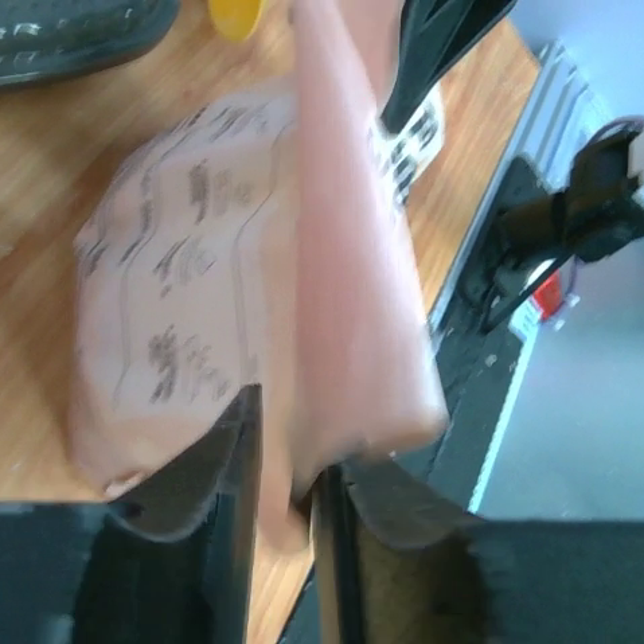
lateral gap from the fingertips to the yellow plastic scoop	left 3.6cm
remaining stroke from fingertips to the yellow plastic scoop	31.0cm
